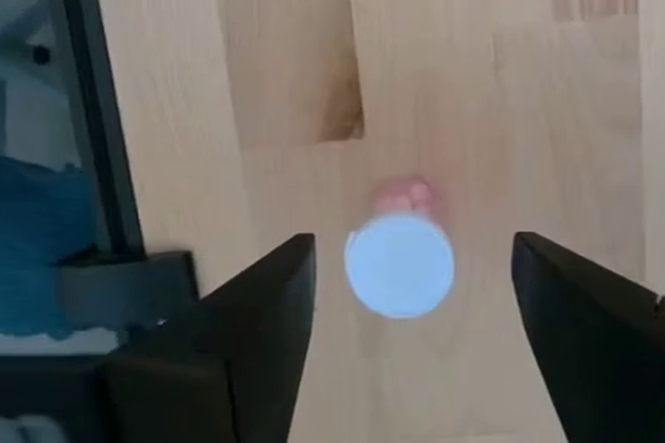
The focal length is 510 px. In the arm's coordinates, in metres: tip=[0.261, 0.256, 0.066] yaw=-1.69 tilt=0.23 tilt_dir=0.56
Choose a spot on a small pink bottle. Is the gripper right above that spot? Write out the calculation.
Small pink bottle: at (401, 265)
Spot straight below the gripper: (416, 233)
Error right in the picture ≈ -0.003 m
Error up in the picture ≈ -0.008 m
Picture right, in the arm's axes = (cos(yaw), sin(yaw)) = (cos(-1.69), sin(-1.69)) = (-0.119, -0.993)
Picture up, in the arm's axes = (-sin(yaw), cos(yaw)) = (0.993, -0.119)
Move = error right × picture right + error up × picture up = -0.003 × (-0.119, -0.993) + (-0.008) × (0.993, -0.119) = (-0.008, 0.004) m
Goal = tip + move = (0.261, 0.256) + (-0.008, 0.004) = (0.253, 0.260) m
Length of the move = √((-0.008)² + 0.004²) = 0.009 m
Lined up (within 0.02 m)? 0.009 < 0.02, so yes
